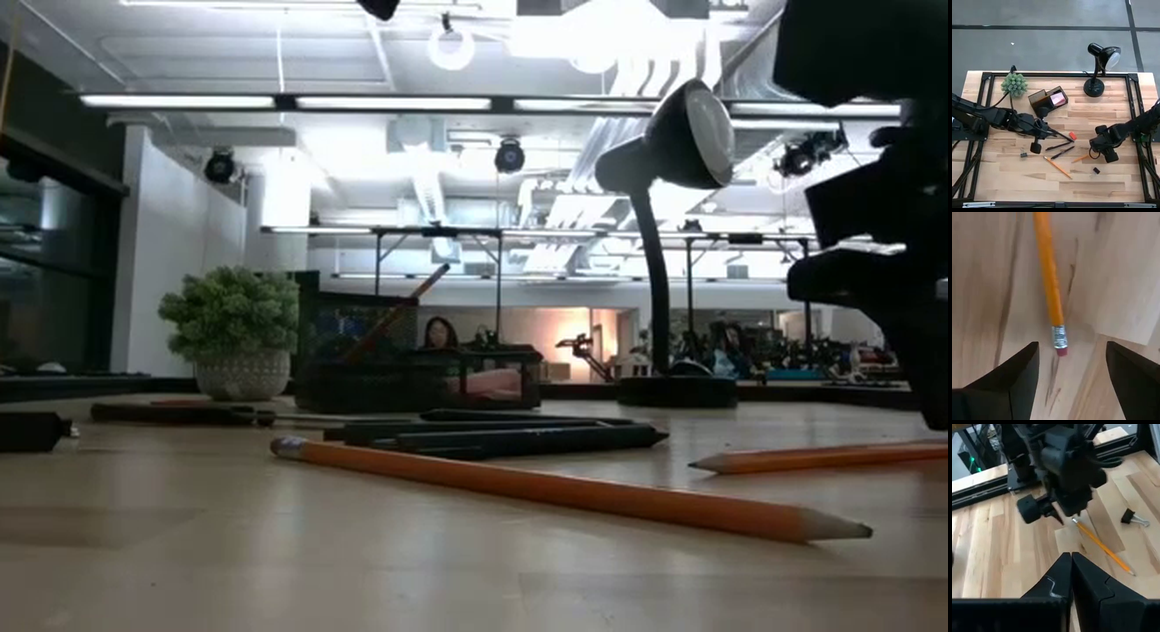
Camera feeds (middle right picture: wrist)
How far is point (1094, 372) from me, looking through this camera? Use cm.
12.0 centimeters

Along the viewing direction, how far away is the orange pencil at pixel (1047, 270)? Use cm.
10.1 centimeters

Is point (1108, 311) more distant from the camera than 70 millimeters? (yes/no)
Yes

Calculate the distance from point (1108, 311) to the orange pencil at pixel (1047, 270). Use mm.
42 millimeters

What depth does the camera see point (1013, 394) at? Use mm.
61 millimeters

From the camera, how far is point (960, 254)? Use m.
0.101 meters

